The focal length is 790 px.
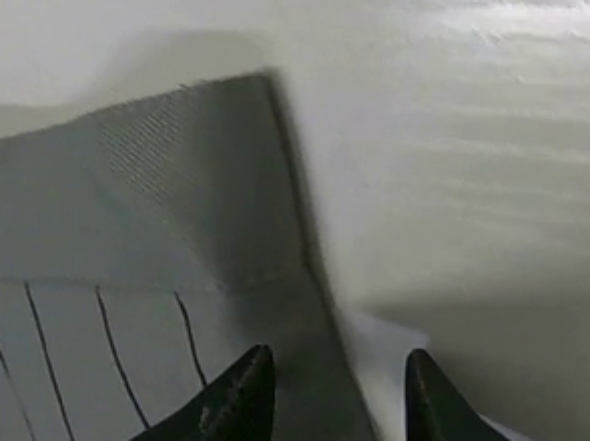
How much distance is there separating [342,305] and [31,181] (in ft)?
0.30

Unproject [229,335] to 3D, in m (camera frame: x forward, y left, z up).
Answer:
(0.168, 0.014, -0.024)

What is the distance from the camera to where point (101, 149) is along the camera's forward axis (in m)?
0.17

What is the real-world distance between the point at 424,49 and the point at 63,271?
0.412 feet

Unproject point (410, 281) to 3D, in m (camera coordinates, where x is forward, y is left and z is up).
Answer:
(0.145, -0.021, -0.011)

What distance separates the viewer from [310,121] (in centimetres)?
14.8

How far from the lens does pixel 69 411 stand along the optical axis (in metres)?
0.24

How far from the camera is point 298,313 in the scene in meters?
0.16

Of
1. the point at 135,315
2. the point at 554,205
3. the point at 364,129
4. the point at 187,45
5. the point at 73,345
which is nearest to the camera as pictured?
the point at 554,205

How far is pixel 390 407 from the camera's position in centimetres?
15.8

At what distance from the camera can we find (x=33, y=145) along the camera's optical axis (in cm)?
19.8

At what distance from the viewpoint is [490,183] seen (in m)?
0.13

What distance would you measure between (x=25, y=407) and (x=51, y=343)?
0.04 m

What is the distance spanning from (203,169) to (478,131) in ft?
0.18

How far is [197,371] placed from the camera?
0.18 metres

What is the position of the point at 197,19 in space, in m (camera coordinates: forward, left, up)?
(0.160, 0.019, 0.040)

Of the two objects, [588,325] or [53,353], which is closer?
[588,325]

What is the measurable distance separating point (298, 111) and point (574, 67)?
56 mm

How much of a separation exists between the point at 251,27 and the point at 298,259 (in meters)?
0.04

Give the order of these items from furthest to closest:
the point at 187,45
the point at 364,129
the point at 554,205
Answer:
the point at 187,45 > the point at 364,129 > the point at 554,205

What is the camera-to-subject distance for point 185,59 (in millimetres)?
167

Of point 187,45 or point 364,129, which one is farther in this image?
point 187,45

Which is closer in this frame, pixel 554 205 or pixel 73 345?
pixel 554 205
